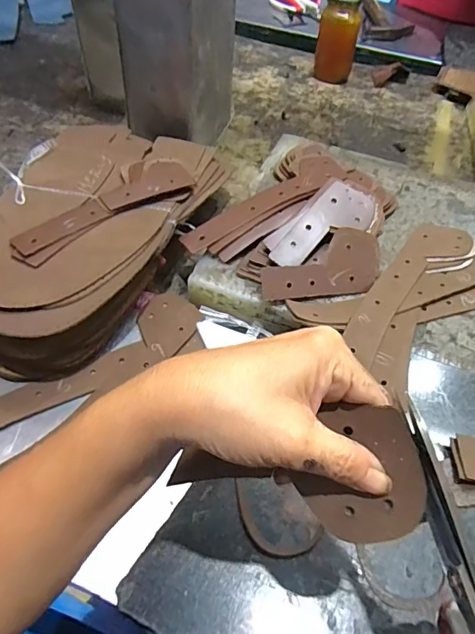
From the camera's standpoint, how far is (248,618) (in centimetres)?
30.4

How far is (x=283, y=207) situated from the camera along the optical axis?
504 millimetres

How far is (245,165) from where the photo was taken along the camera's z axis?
67.1 cm

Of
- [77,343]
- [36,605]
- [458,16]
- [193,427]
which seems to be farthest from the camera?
[458,16]

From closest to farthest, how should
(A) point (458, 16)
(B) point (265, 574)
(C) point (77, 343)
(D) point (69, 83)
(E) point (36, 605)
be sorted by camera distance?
1. (E) point (36, 605)
2. (B) point (265, 574)
3. (C) point (77, 343)
4. (D) point (69, 83)
5. (A) point (458, 16)

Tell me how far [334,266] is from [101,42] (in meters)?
0.534

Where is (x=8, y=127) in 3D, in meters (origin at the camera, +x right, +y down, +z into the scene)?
(-0.335, -0.277, 0.696)

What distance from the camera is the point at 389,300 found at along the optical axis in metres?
0.452

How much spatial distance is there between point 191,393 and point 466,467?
245 mm

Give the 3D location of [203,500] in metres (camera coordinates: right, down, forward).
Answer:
(-0.024, 0.130, 0.345)

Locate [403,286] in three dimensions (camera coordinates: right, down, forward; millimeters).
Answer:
(166, -31, 466)

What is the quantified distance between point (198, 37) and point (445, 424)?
48.3cm

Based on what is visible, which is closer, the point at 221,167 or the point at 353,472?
the point at 353,472

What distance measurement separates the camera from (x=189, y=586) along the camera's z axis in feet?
1.034

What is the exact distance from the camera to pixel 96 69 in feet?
2.441

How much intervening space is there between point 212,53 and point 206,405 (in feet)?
1.720

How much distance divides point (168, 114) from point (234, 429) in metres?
0.525

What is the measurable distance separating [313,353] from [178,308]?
11.60 inches

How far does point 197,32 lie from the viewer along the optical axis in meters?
0.526

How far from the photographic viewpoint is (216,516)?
33.9cm

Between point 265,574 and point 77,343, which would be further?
point 77,343

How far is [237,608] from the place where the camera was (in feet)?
1.007
